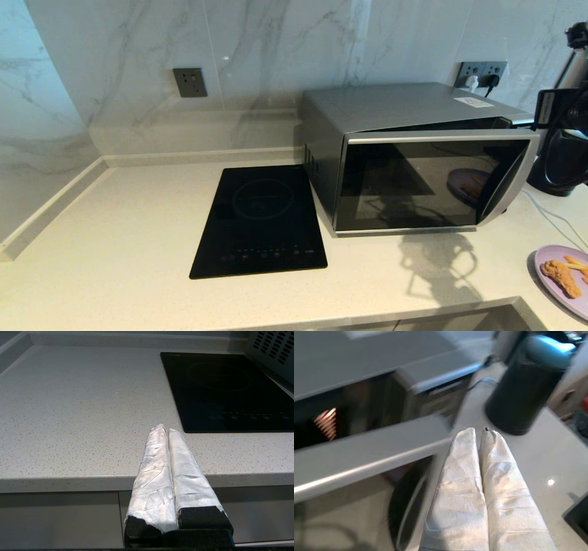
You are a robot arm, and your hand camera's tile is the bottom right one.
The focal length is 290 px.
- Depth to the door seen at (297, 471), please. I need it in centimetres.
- about 18.9 centimetres
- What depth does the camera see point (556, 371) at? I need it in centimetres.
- about 59.2 centimetres
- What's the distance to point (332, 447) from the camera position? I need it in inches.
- about 8.2 inches
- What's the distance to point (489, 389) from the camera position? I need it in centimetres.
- about 83.2 centimetres
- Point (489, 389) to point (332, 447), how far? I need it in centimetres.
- about 68.1 centimetres
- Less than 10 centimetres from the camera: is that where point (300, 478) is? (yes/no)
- no
